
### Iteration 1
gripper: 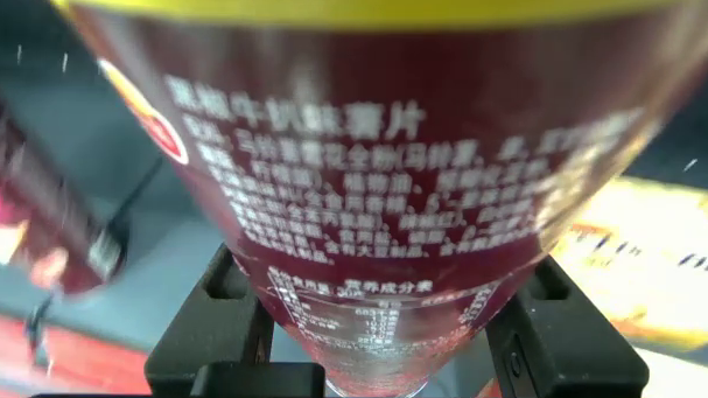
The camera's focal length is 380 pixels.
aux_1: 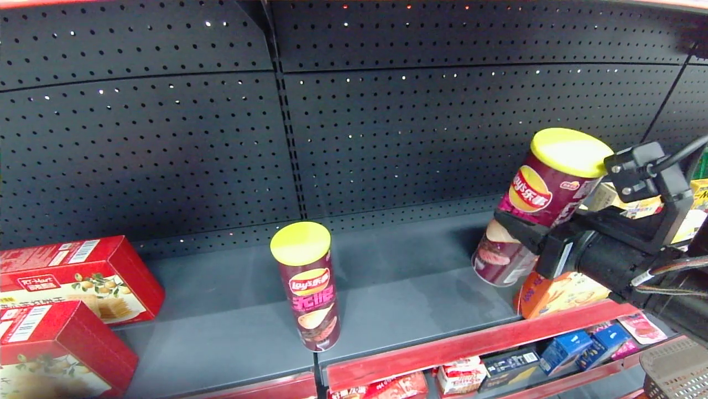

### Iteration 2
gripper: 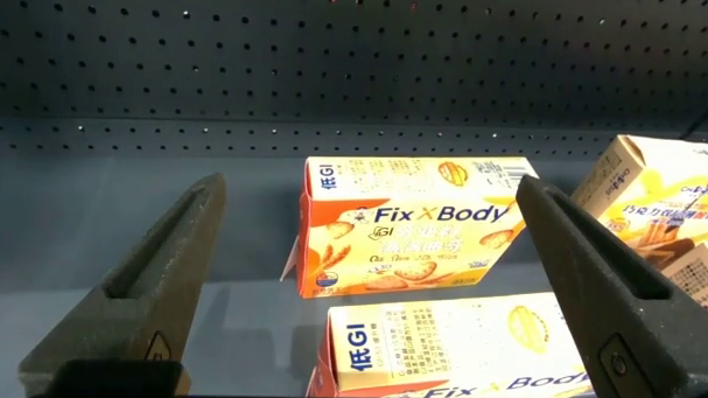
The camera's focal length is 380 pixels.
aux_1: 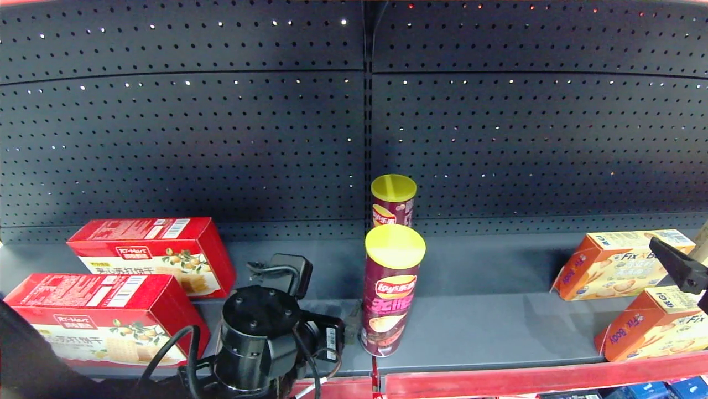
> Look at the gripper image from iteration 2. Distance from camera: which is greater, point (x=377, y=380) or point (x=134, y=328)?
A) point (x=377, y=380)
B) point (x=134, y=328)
A)
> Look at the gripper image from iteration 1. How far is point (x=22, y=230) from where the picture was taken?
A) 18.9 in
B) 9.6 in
B)
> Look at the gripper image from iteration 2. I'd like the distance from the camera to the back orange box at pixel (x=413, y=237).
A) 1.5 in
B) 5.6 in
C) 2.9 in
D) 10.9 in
D)
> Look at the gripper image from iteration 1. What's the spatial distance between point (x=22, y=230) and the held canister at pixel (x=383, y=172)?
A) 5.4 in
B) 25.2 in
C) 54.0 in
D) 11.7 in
D)
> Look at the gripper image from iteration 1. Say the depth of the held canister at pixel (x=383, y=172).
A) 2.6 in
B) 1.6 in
B)
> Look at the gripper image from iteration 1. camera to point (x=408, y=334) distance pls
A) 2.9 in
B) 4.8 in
A)
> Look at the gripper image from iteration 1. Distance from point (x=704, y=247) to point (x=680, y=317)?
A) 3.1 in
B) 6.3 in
A)
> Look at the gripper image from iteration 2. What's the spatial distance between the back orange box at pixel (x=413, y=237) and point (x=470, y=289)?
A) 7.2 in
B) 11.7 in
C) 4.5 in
C)
